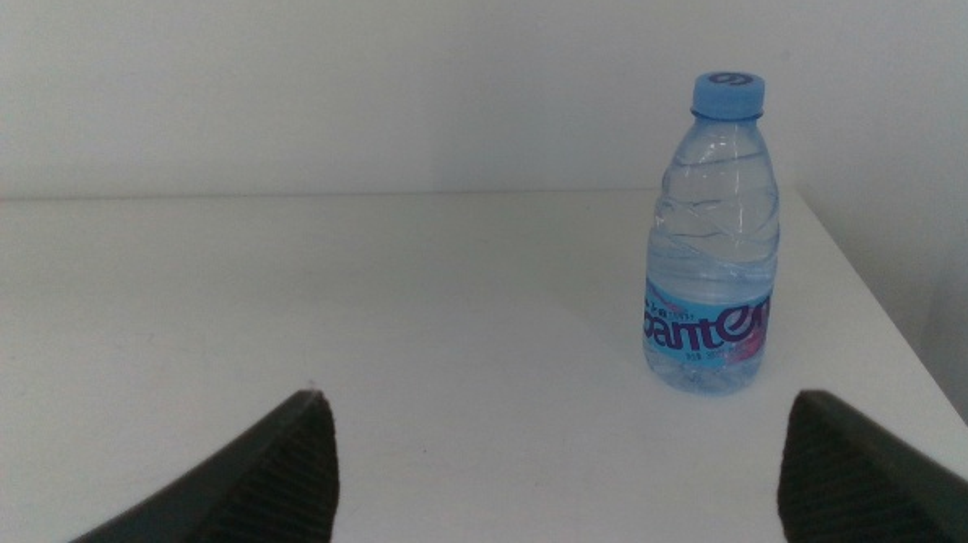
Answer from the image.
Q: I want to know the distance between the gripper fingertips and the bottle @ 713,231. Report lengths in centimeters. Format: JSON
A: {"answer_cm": 26.3}
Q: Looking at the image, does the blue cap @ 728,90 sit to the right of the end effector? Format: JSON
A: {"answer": true}
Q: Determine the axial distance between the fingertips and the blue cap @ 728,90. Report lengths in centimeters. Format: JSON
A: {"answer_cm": 24.1}
